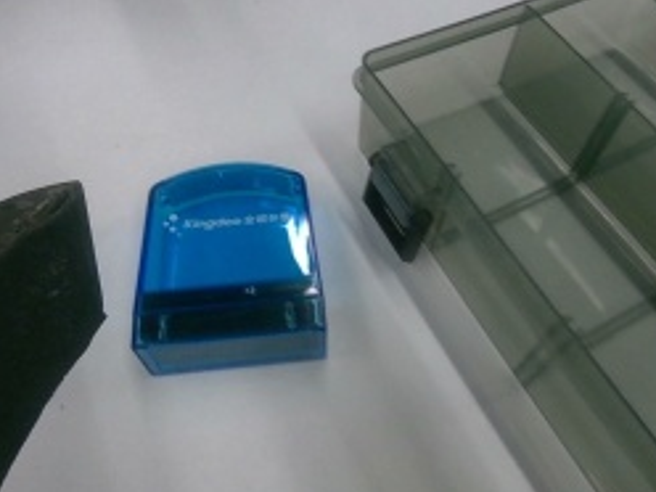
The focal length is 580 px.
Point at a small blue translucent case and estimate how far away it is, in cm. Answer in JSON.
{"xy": [231, 302], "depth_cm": 15.3}
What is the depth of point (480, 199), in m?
0.196
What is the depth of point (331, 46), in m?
0.238
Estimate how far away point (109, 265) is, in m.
0.178
